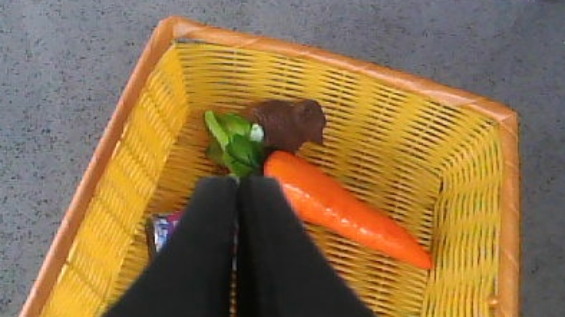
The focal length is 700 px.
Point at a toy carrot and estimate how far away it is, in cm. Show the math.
Position in the image: (319, 198)
Endpoints: (203, 118), (430, 268)
Apparent size = √((430 - 203)² + (268 - 118)²) = 272 px
Real size ≈ 19.3 cm
Depth = focal length × real size / apparent size = 700 × 19.3 / 272 = 49.7 cm
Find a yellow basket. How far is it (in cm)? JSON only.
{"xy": [423, 148], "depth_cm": 55.7}
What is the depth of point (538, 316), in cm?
50.9
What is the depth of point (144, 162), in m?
0.513
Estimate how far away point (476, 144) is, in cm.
53.7
